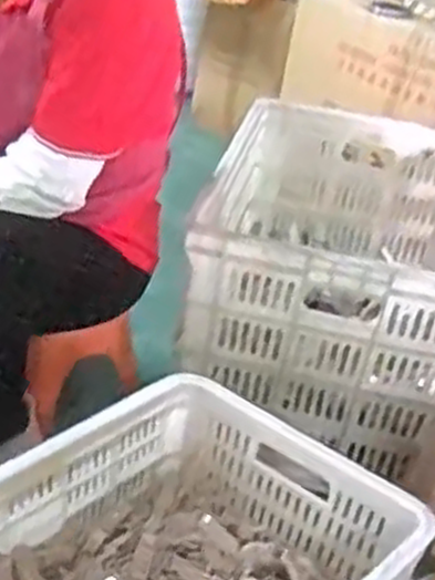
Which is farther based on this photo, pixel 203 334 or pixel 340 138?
pixel 340 138

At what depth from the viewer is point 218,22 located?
9.274 feet

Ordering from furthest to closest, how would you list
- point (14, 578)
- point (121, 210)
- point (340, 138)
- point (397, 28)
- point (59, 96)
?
point (397, 28) → point (340, 138) → point (121, 210) → point (59, 96) → point (14, 578)

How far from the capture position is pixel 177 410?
3.469 ft

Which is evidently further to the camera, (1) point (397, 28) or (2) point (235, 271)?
(1) point (397, 28)

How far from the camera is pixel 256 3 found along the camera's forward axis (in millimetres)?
2783

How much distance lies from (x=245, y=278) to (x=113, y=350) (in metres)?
0.306

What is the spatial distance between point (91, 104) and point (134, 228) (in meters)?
0.235

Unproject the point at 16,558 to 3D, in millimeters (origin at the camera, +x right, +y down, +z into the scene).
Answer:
(-218, 290, 870)

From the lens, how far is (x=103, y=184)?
1.221 meters

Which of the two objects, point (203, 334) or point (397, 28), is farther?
point (397, 28)

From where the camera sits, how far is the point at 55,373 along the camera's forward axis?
1349 millimetres

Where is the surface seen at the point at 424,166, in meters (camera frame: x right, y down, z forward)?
(0.423, -0.245, 1.871)

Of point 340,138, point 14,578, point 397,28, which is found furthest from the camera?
point 397,28

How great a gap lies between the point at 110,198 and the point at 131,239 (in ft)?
0.354

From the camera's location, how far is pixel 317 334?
1.273 m

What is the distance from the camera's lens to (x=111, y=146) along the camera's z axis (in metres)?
1.196

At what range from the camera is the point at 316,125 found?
186.9 centimetres

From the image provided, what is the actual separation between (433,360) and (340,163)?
0.758 m

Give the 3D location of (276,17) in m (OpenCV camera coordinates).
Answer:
(0.171, -0.829, 2.832)

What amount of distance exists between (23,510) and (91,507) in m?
0.137

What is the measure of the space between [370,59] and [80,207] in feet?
4.288

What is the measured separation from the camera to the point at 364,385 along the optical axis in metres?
1.298
